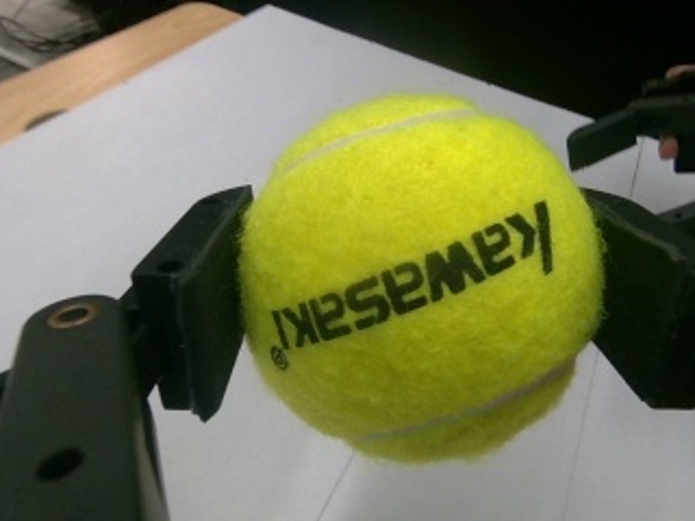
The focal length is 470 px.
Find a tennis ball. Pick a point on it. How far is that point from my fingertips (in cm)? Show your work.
Where the fingertips would meet: at (400, 240), depth: about 10.8 cm
Tennis ball: at (422, 274), depth: about 5.6 cm
Forward = object depth - fingertip depth = 5.6 - 10.8 = -5.2 cm
Right of the fingertips: about 0.0 cm
Down from the fingertips: about 0.6 cm
Straight-line distance = sqrt(forward^2 + right^2 + down^2) = sqrt((-5.2)^2 + 0.0^2 + 0.6^2) = 5.2 cm
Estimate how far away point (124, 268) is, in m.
0.257
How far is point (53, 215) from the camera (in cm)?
27.5
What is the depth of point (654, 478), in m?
0.217
